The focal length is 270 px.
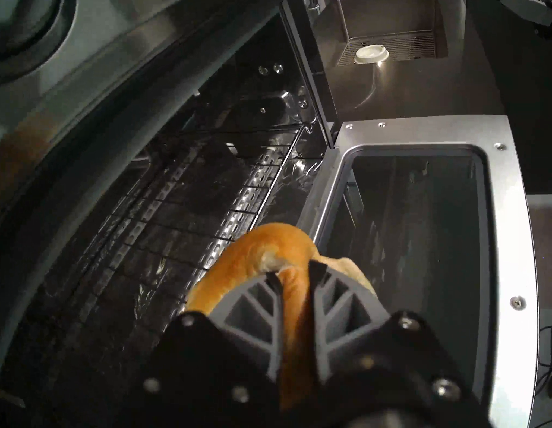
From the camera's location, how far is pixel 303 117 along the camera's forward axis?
272 millimetres

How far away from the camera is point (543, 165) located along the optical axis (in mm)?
844

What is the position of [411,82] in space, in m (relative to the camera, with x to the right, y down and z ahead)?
(0.243, -0.236, 0.430)

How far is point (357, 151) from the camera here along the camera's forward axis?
286mm

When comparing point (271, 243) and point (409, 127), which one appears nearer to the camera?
point (271, 243)

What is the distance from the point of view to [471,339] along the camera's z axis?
0.473 ft

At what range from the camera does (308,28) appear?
0.223m

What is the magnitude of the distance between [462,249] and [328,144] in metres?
0.174

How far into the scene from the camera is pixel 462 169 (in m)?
0.216

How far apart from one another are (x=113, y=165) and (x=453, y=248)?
221 mm

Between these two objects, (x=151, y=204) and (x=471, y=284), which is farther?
(x=151, y=204)

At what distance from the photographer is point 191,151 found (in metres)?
0.407

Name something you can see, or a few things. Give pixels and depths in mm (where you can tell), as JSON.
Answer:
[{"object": "wire rack", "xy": [133, 226]}, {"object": "golden bagel", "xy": [253, 260], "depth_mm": 118}]

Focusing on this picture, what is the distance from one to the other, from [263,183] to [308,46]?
15.2 centimetres

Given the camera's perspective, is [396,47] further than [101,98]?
Yes

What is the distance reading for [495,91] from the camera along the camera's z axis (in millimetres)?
345

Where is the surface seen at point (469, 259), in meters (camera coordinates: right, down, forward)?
(0.140, 0.035, 0.173)

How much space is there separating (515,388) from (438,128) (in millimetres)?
238
